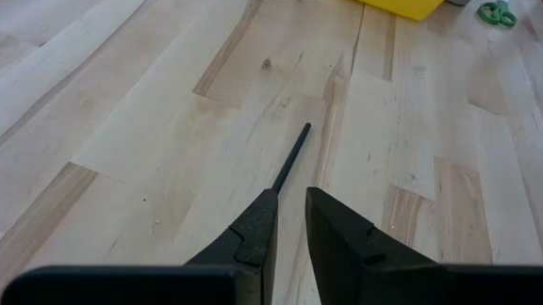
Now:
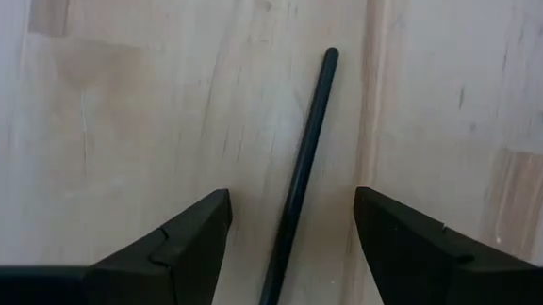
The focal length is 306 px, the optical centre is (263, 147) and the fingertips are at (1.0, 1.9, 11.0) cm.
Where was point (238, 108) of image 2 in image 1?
[260, 145]
